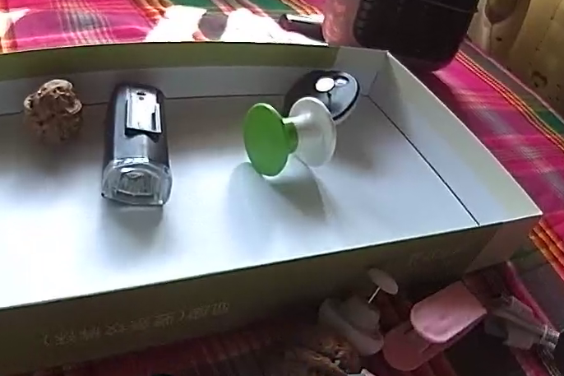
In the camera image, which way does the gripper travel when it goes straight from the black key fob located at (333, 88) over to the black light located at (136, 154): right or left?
left
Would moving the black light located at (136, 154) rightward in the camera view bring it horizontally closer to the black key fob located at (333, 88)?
yes
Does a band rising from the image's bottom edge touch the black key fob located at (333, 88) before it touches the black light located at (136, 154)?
no
